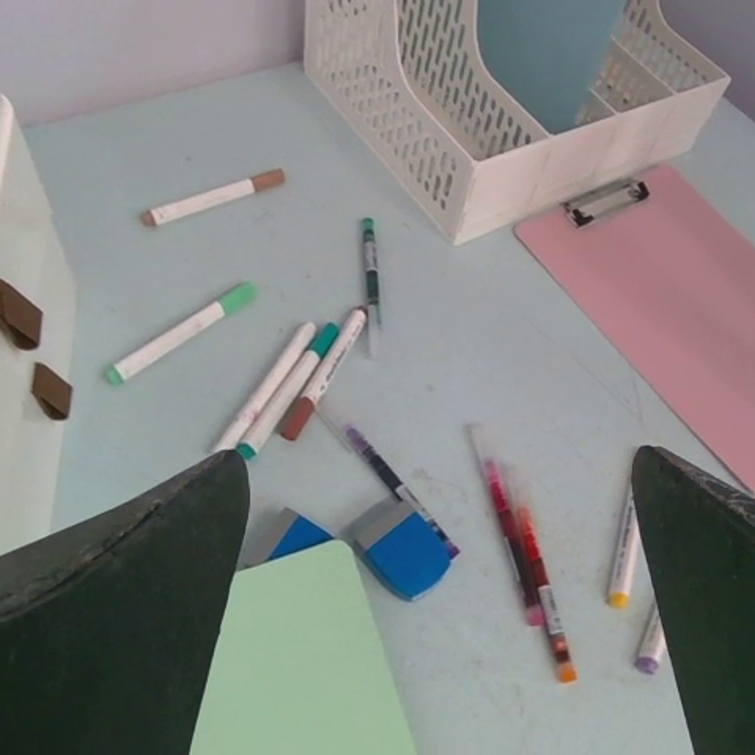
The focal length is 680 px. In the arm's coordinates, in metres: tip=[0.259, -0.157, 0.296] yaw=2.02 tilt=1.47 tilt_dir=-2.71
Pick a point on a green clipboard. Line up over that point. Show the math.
Green clipboard: pixel (302, 691)
Going straight down, the gripper lands at: (349, 679)
Error right in the image ≈ -0.025 m
Error up in the image ≈ -0.007 m
Image right, in the arm's axes = (cos(yaw), sin(yaw)) = (cos(2.02), sin(2.02)) = (-0.434, 0.901)
Image up, in the arm's axes = (-sin(yaw), cos(yaw)) = (-0.901, -0.434)
Move = error right × image right + error up × image up = -0.025 × (-0.434, 0.901) + (-0.007) × (-0.901, -0.434) = (0.017, -0.019) m
New position = tip + move = (0.259, -0.157) + (0.017, -0.019) = (0.276, -0.176) m
Length of the move = √(0.017² + (-0.019)²) = 0.025 m
Lined up to begin with (within 0.02 m)? 0.025 ≥ 0.02, so no
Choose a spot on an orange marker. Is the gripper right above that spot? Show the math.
Orange marker: pixel (557, 636)
Going straight down, the gripper lands at: (349, 679)
Error right in the image ≈ 0.127 m
Error up in the image ≈ 0.030 m
Image right, in the arm's axes = (cos(yaw), sin(yaw)) = (cos(2.02), sin(2.02)) = (-0.434, 0.901)
Image up, in the arm's axes = (-sin(yaw), cos(yaw)) = (-0.901, -0.434)
Move = error right × image right + error up × image up = 0.127 × (-0.434, 0.901) + 0.030 × (-0.901, -0.434) = (-0.082, 0.101) m
New position = tip + move = (0.259, -0.157) + (-0.082, 0.101) = (0.177, -0.056) m
Length of the move = √((-0.082)² + 0.101²) = 0.130 m
Lined up (within 0.02 m)? 0.130 ≥ 0.02, so no
